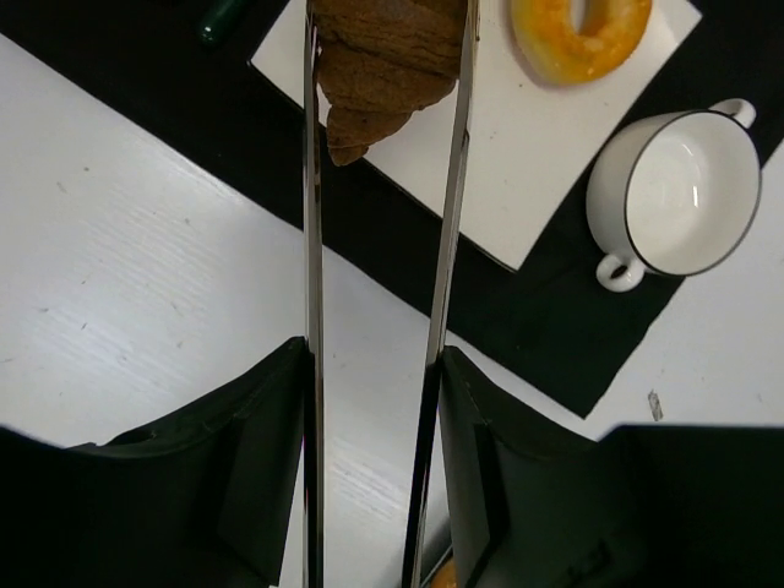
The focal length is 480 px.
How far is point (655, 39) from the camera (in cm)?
31.2
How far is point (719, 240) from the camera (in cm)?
32.7
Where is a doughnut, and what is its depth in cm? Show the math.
Pixel: (567, 55)
Edge pixels: (517, 42), (638, 42)
Apparent size = 638 − 517 = 121 px
Real size ≈ 7.4 cm
Depth = focal length × real size ÷ apparent size = 480 × 7.4 ÷ 121 = 29.4 cm
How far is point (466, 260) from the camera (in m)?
0.327
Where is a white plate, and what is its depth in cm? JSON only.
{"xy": [537, 135], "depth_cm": 30.9}
